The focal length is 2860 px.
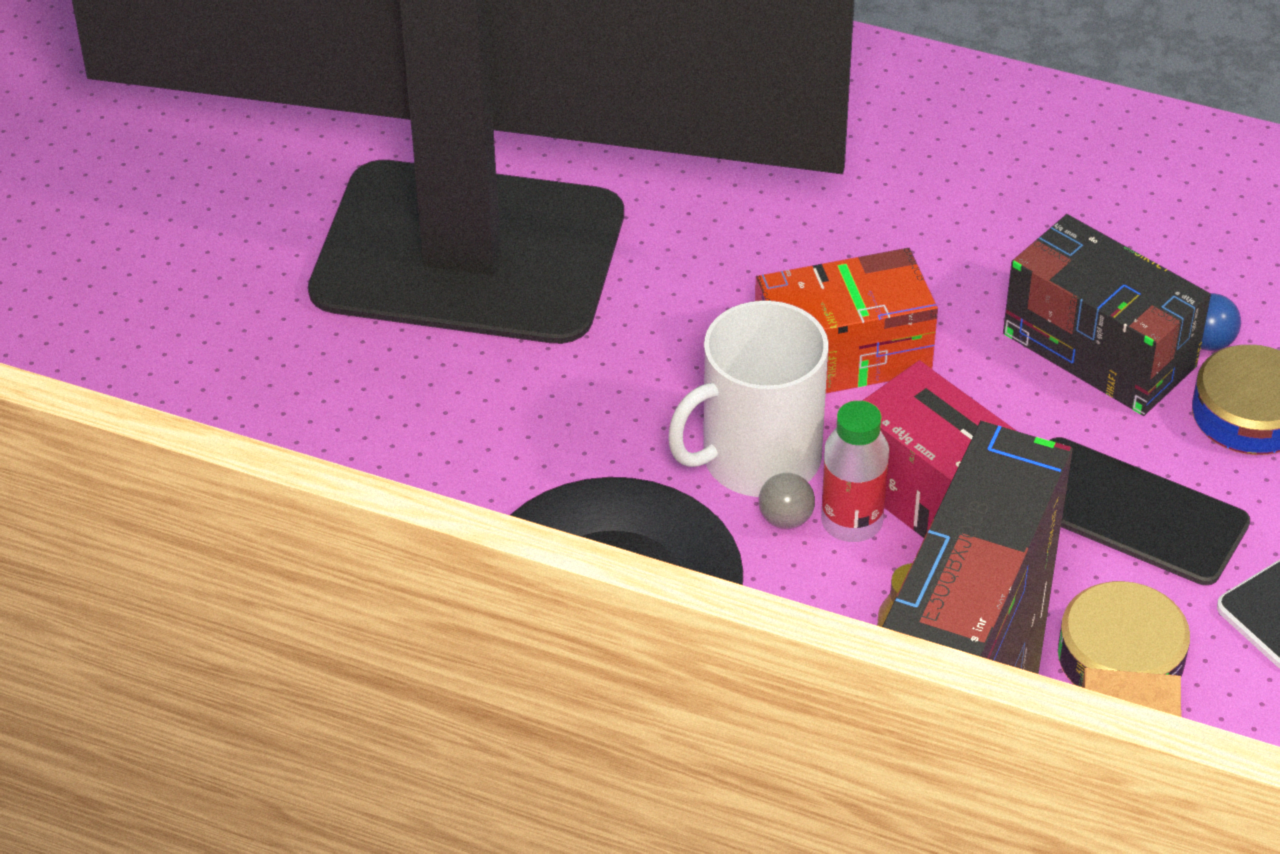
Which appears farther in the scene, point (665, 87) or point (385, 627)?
point (665, 87)

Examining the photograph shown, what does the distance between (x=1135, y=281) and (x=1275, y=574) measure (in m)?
0.242

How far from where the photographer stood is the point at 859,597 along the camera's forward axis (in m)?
1.961

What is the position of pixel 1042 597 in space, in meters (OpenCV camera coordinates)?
(0.242, 0.103, 1.720)

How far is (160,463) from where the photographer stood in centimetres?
131.0

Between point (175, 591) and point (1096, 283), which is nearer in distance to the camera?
point (175, 591)

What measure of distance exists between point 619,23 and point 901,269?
0.278 metres

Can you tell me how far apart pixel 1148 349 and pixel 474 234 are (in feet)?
1.658

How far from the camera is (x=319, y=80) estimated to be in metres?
2.093

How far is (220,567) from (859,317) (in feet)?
2.615

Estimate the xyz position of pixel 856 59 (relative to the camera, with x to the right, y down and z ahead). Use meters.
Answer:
(0.178, -0.303, 2.352)

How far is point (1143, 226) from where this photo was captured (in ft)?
7.257

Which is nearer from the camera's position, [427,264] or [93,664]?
[93,664]

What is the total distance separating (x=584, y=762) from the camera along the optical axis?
1.348m

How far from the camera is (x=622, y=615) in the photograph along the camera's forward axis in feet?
4.119

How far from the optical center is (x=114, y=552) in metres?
1.377

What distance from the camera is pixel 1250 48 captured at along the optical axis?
140.53 inches
